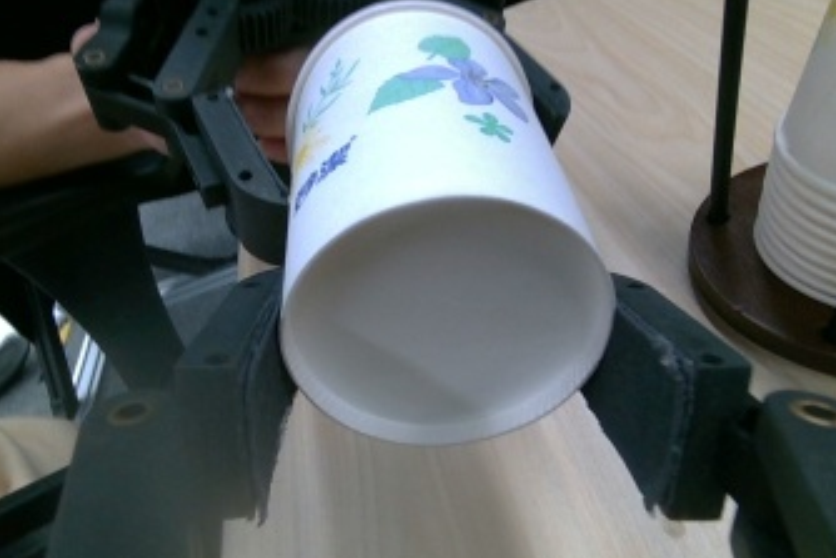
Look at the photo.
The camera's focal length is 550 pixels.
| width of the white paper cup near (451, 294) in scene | 1.7 inches |
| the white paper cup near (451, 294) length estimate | 3.1 inches |
